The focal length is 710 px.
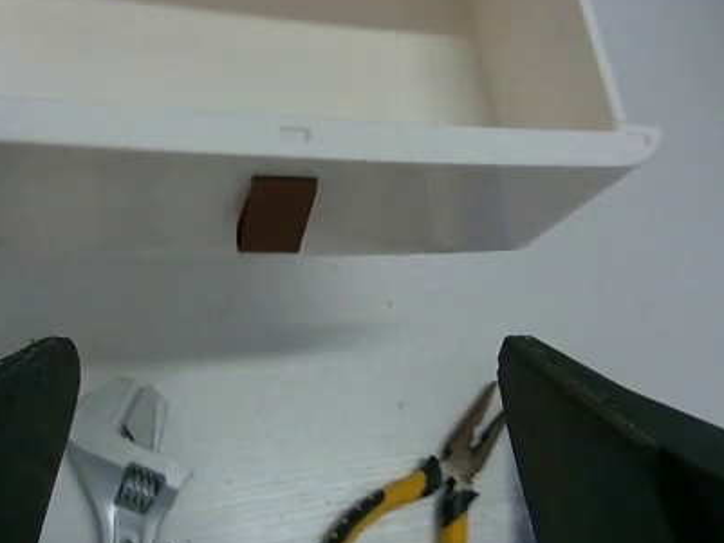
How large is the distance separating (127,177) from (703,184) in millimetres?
548

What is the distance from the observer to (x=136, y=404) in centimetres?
36.9

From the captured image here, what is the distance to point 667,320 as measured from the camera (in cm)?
54.0

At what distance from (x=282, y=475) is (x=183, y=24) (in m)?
0.241

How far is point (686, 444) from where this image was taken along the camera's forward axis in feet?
0.289

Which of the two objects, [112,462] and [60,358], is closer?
[60,358]

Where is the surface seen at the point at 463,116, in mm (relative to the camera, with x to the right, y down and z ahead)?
(48, -74, 342)

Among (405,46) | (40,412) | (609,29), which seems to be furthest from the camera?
(609,29)

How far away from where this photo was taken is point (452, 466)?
0.424 metres

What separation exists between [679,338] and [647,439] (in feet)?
1.605

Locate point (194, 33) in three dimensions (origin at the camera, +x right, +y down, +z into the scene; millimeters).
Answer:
(-71, -101, 295)

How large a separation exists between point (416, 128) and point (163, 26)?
0.419ft

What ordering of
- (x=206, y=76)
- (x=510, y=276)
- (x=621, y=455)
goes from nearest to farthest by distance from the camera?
1. (x=621, y=455)
2. (x=206, y=76)
3. (x=510, y=276)

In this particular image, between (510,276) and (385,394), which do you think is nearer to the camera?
(385,394)

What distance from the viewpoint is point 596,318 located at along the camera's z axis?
0.517 metres

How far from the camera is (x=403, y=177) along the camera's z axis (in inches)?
9.33

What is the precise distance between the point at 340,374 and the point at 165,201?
227mm

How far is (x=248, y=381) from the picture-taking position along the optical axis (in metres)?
0.407

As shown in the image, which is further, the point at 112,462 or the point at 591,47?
the point at 112,462

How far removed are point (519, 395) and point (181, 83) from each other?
0.208m

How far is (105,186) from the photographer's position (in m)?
0.211

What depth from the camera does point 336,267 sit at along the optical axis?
459mm

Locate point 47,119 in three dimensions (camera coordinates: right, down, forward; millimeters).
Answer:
(-87, -42, 189)
